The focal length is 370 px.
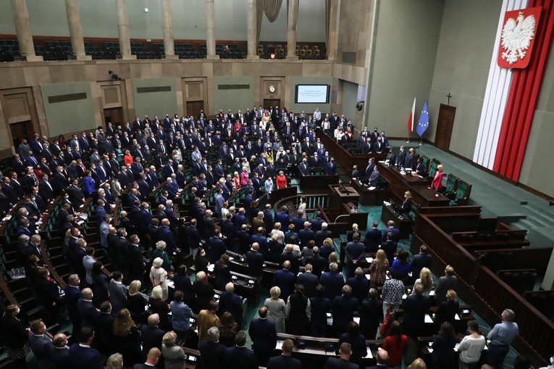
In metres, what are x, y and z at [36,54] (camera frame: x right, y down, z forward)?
(-11.76, -6.38, 17.98)

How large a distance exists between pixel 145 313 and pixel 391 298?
3.96 metres

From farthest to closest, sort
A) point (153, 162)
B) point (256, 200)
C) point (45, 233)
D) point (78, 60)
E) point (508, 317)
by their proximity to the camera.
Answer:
point (78, 60)
point (153, 162)
point (256, 200)
point (45, 233)
point (508, 317)

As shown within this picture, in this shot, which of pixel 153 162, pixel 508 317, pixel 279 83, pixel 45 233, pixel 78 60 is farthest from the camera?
pixel 279 83

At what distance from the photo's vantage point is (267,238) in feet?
30.6

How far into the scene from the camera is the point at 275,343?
500cm

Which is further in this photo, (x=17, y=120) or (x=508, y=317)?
(x=17, y=120)

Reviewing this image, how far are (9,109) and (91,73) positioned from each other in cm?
446

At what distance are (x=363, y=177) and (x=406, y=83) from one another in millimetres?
8552

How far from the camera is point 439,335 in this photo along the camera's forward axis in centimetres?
498

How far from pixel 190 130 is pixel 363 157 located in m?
8.17

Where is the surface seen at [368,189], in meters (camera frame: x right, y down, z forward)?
(3.15, 0.17, 12.69)

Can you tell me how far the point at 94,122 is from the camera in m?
19.0

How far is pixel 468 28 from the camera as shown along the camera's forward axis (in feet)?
52.4

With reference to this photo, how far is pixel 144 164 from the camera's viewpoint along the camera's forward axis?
45.7 feet

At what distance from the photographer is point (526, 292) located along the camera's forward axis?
6352mm

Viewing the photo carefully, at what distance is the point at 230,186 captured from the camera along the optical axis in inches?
464

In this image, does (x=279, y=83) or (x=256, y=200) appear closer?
(x=256, y=200)

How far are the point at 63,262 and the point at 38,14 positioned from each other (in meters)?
17.5

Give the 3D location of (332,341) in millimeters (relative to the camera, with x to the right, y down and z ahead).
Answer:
(777, 2217, 5188)

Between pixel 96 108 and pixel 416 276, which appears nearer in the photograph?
pixel 416 276

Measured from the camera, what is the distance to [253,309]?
7.27m

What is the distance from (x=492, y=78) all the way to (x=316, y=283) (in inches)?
498
